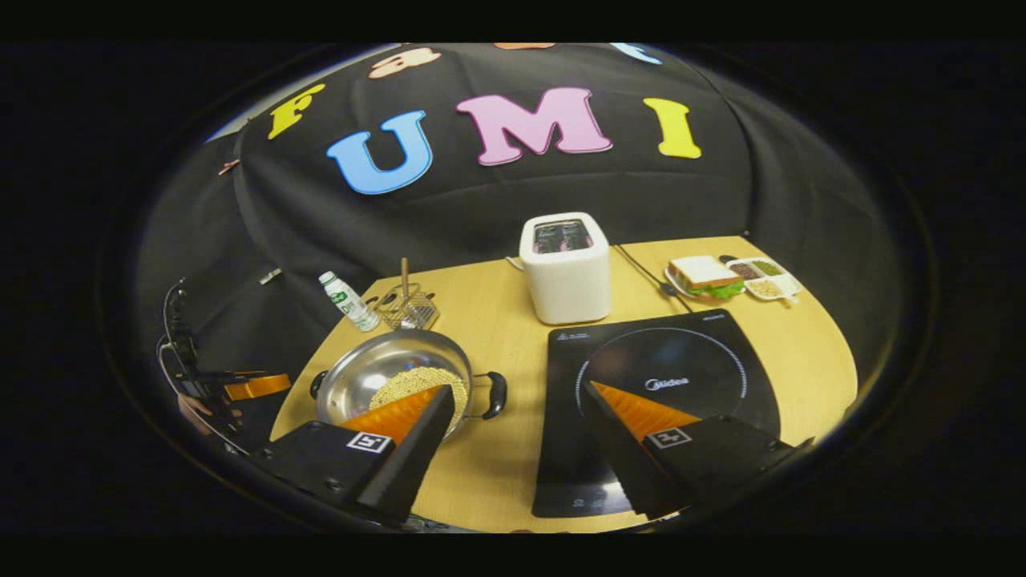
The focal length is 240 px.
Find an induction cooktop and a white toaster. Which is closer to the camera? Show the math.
Induction cooktop: pixel (657, 393), depth ≈ 20.9 cm
White toaster: pixel (565, 267), depth ≈ 30.7 cm
Comparison: 20.9 < 30.7
Closer: induction cooktop
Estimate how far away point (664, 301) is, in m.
0.36
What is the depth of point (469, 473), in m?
0.22
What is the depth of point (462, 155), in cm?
46.5
